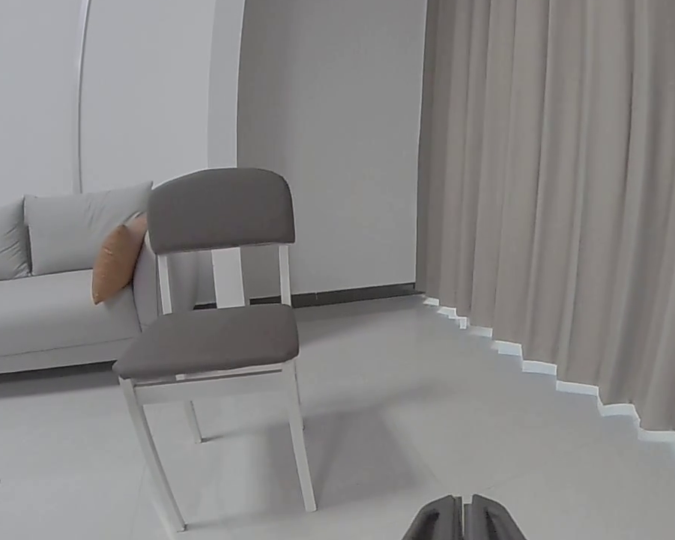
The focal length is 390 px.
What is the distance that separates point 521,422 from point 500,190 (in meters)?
1.075

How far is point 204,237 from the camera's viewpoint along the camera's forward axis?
1052 millimetres

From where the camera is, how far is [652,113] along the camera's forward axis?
0.868 m

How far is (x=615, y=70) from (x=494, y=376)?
1244 millimetres

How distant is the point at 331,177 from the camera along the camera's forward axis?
236.4 cm

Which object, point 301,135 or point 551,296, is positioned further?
point 301,135

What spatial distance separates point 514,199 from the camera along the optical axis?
5.132 feet

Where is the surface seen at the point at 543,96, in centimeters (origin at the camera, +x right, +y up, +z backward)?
(81.2, 75.1, -139.3)

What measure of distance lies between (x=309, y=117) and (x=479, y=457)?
2.001 metres

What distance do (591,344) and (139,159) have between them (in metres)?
2.263

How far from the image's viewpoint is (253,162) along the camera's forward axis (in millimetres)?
2255

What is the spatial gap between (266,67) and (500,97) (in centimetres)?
132.2

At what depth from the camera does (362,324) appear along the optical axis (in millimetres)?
2143

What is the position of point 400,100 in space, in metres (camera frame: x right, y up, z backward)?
(0.353, 1.073, -2.356)

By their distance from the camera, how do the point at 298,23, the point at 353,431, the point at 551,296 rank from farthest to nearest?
1. the point at 298,23
2. the point at 551,296
3. the point at 353,431

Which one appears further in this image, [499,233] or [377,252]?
[377,252]

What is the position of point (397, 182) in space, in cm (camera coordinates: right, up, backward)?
(36.7, 56.3, -246.0)

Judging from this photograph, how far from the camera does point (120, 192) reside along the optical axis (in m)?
1.926

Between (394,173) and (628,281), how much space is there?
1695 millimetres

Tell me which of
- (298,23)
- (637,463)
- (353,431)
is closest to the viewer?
(637,463)

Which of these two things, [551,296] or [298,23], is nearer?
[551,296]

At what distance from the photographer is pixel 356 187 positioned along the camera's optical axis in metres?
2.409

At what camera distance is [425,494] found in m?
0.875
